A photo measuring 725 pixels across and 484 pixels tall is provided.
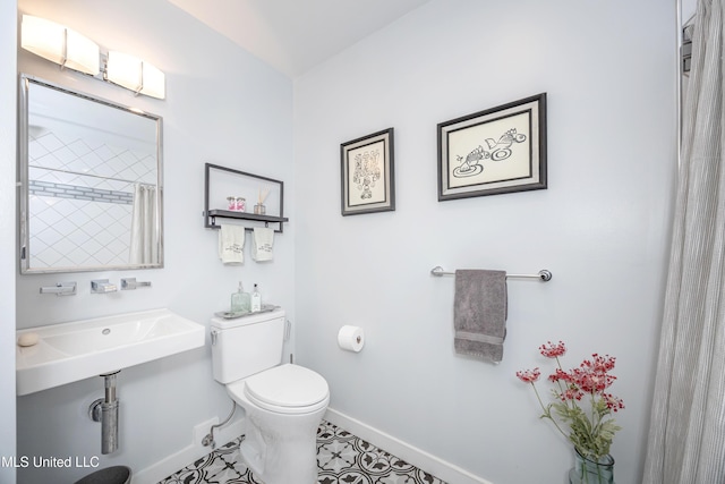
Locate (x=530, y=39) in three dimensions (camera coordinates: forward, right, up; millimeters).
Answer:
(1343, 773, 931)

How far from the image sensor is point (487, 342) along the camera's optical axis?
1.37 metres

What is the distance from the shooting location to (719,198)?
802 mm

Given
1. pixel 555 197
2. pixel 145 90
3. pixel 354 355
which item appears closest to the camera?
pixel 555 197

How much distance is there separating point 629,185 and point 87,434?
2555mm

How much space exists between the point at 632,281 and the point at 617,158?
485 millimetres

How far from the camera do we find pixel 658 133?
1.08 meters

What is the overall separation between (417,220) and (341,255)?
610mm

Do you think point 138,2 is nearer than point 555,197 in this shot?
No

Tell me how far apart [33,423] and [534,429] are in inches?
83.9

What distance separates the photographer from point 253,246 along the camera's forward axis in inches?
78.2

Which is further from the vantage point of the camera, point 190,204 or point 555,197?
point 190,204

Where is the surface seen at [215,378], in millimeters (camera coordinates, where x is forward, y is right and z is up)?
(1702, -854, -792)

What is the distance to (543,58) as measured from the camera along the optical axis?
4.30ft

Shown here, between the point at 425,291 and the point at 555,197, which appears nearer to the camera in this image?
the point at 555,197

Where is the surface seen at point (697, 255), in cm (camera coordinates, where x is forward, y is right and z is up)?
(87, 100, -4)

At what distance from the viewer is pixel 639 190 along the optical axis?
44.0 inches

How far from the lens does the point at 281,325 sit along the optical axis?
191 centimetres

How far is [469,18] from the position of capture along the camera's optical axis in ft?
4.94

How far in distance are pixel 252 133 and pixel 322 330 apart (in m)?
1.48

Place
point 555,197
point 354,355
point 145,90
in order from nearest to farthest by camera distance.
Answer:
point 555,197, point 145,90, point 354,355

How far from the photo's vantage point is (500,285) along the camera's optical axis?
136 centimetres

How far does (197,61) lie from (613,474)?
9.43 ft
